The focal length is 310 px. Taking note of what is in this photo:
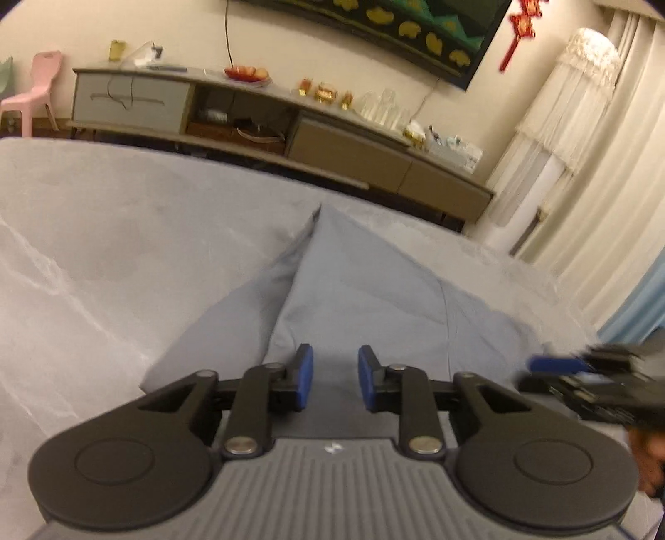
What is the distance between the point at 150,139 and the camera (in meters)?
1.105

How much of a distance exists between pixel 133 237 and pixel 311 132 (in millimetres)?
1170

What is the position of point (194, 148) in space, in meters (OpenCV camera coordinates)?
(-0.631, -0.595, 1.187)

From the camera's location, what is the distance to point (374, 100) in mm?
1374

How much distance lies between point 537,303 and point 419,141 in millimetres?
1303

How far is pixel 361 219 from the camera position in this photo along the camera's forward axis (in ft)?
1.327

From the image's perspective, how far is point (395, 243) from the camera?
0.393 m

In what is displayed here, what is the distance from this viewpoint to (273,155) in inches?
49.25

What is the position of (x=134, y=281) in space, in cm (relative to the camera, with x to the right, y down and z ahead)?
(-14.3, -0.1, 18.7)

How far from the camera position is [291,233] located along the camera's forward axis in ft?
1.025

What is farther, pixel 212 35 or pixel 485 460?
pixel 212 35

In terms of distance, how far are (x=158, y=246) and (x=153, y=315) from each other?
0.073 meters

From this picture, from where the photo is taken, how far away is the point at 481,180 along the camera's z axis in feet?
5.727

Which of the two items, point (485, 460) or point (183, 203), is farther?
point (183, 203)

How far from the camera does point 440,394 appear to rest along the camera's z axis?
0.092 metres

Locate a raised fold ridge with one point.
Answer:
[308, 258]

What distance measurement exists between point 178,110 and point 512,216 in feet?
5.954

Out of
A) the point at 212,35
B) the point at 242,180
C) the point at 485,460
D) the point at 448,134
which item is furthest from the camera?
the point at 448,134
